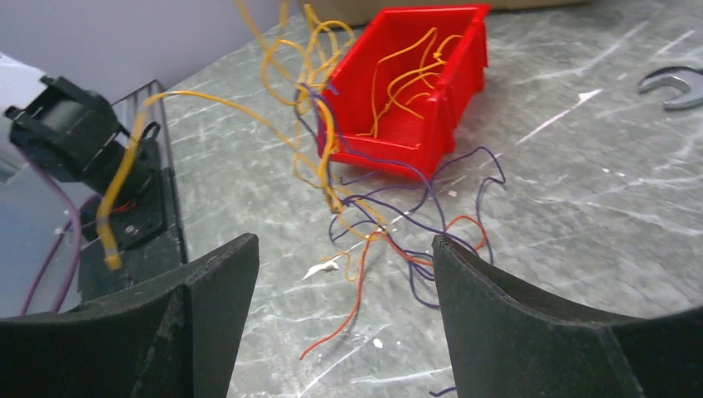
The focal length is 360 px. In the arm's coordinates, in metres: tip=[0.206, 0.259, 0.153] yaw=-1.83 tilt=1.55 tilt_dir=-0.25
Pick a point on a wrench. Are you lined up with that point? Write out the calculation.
Wrench: pixel (681, 78)
Spot straight below the gripper: (411, 345)
Gap right in the picture ≈ 0.257 m
Gap up in the picture ≈ 0.195 m
Picture right, in the arm's axes = (cos(yaw), sin(yaw)) = (cos(-1.83), sin(-1.83)) = (-0.256, -0.967)
Picture up, in the arm's axes = (-sin(yaw), cos(yaw)) = (0.967, -0.256)
Move = gap right × picture right + gap up × picture up = 0.257 × (-0.256, -0.967) + 0.195 × (0.967, -0.256) = (0.123, -0.298) m
Target = tip + move = (0.206, 0.259) + (0.123, -0.298) = (0.329, -0.039) m
Distance to move = √(0.123² + (-0.298)²) = 0.322 m
Lined up (within 0.02 m)? 0.322 ≥ 0.02, so no
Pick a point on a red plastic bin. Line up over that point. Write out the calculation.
Red plastic bin: pixel (396, 145)
Spot straight below the gripper: (411, 345)
Gap right in the picture ≈ 0.010 m, ignoring height (the point only appears left of the landing spot because of the viewpoint)
Gap up in the picture ≈ 0.153 m
Picture right, in the arm's axes = (cos(yaw), sin(yaw)) = (cos(-1.83), sin(-1.83)) = (-0.256, -0.967)
Picture up, in the arm's axes = (-sin(yaw), cos(yaw)) = (0.967, -0.256)
Move = gap right × picture right + gap up × picture up = 0.010 × (-0.256, -0.967) + 0.153 × (0.967, -0.256) = (0.145, -0.049) m
Target = tip + move = (0.206, 0.259) + (0.145, -0.049) = (0.351, 0.210) m
Distance to move = √(0.145² + (-0.049)²) = 0.153 m
Lined up to begin with (within 0.02 m)? 0.153 ≥ 0.02, so no
